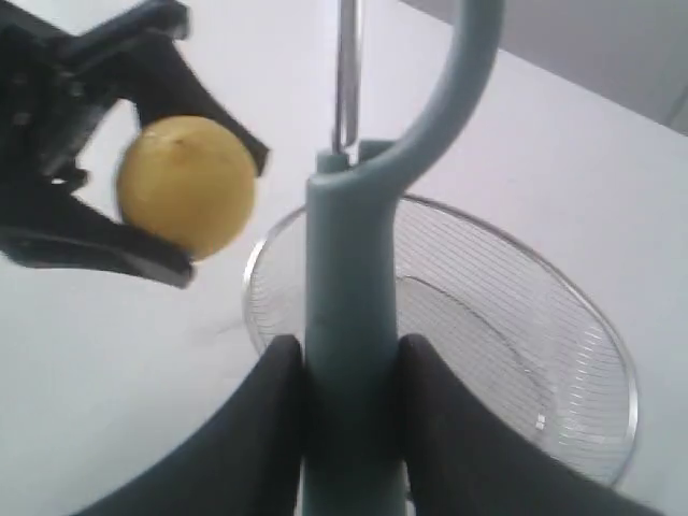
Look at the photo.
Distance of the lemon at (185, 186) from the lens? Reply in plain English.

The distance between the camera and the lemon at (185, 186) comes out to 8.3 in.

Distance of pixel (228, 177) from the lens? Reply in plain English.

The distance between the camera and pixel (228, 177) comes out to 8.7 in.

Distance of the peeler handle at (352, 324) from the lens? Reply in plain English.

The distance between the camera and the peeler handle at (352, 324) comes out to 4.0 in.

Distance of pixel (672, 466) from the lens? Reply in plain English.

The distance between the camera and pixel (672, 466) comes out to 15.5 in.

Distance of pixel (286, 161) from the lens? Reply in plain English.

The distance between the camera and pixel (286, 161) comes out to 23.1 in.

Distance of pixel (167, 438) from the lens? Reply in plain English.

The distance between the camera and pixel (167, 438) comes out to 16.0 in.

